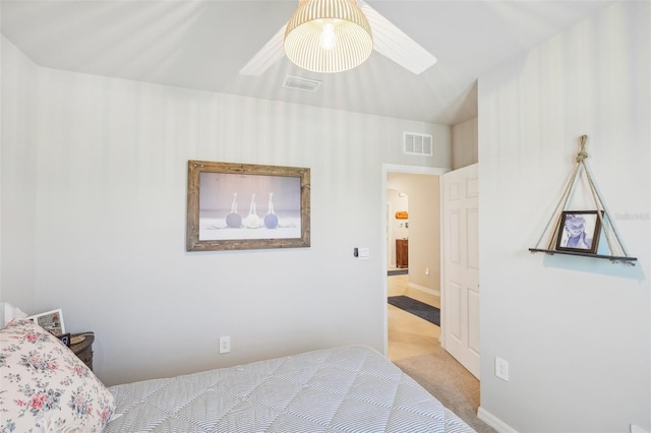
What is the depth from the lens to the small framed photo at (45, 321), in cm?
193.8
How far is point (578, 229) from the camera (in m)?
1.604
